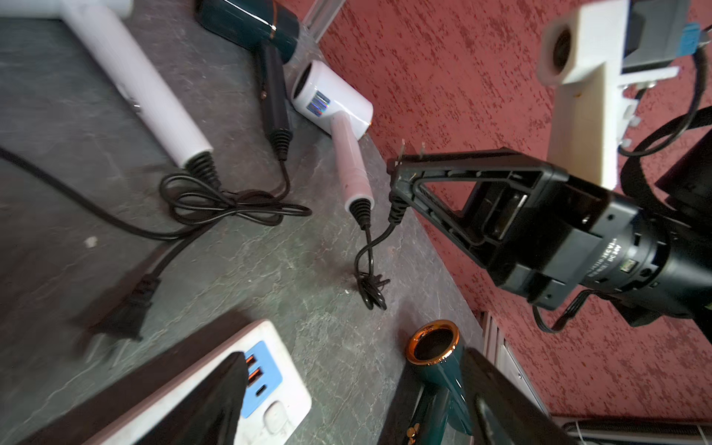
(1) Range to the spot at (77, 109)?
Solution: 7.7 inches
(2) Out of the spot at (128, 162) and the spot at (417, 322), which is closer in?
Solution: The spot at (128, 162)
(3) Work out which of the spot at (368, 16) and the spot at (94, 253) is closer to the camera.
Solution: The spot at (94, 253)
